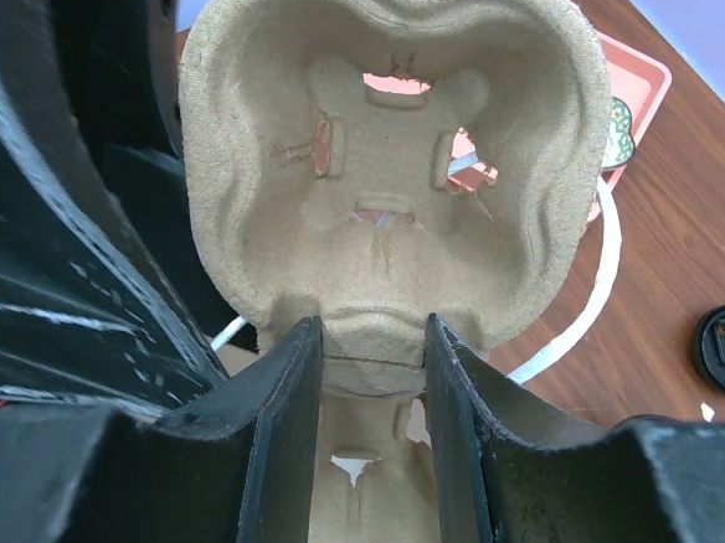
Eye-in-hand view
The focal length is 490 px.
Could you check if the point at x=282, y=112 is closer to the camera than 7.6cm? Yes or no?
No
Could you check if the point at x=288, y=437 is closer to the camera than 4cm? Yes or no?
No
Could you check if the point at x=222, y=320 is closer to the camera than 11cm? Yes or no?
No
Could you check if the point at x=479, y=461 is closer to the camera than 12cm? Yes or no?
Yes
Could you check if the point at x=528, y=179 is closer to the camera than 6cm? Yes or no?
No
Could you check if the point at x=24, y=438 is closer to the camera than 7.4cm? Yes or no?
Yes
